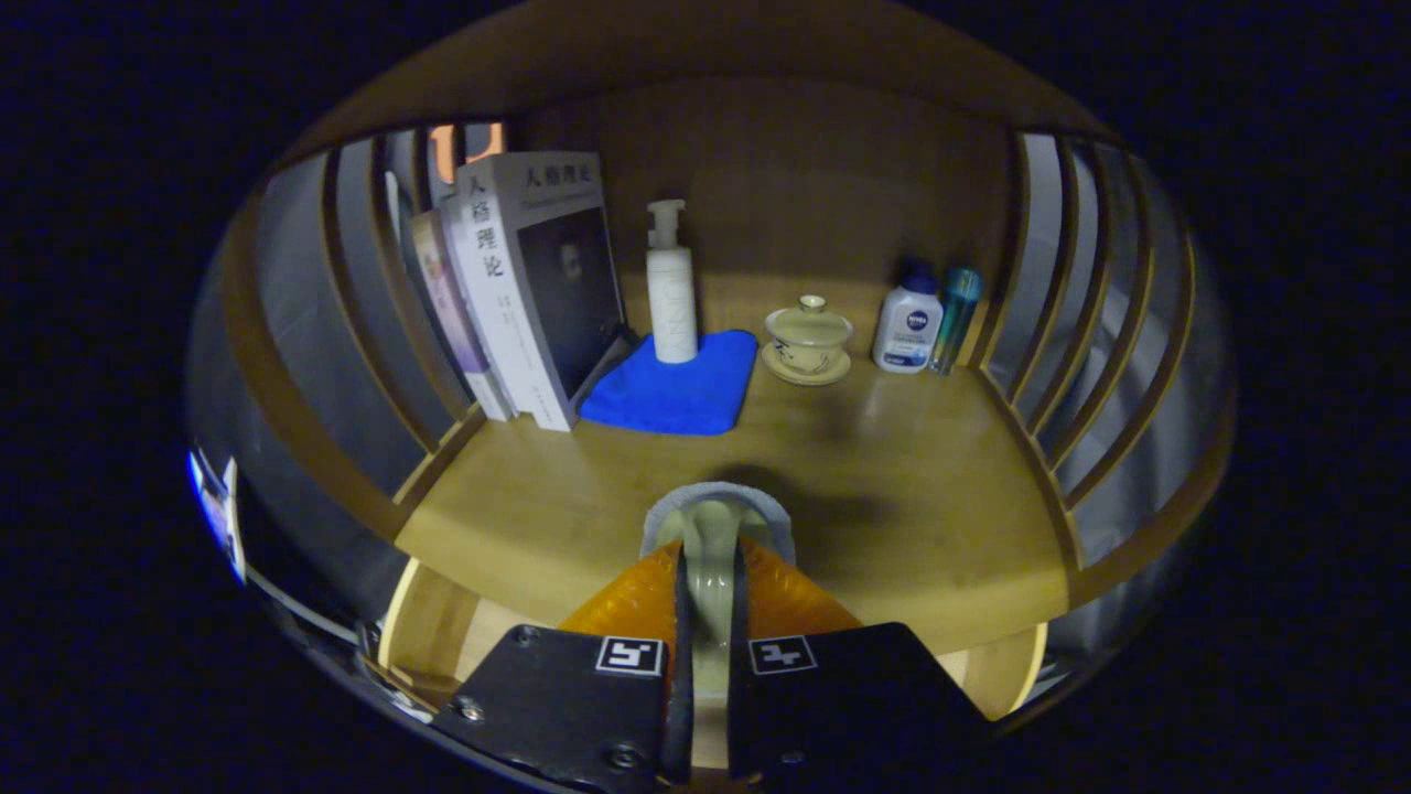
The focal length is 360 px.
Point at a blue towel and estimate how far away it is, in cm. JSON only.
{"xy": [658, 398], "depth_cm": 30.0}
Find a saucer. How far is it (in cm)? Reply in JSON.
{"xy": [830, 376], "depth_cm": 32.4}
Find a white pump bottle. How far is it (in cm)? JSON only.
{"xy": [668, 257], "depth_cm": 29.6}
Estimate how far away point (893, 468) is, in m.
0.250
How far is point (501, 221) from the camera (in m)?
0.167
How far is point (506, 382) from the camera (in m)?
0.276
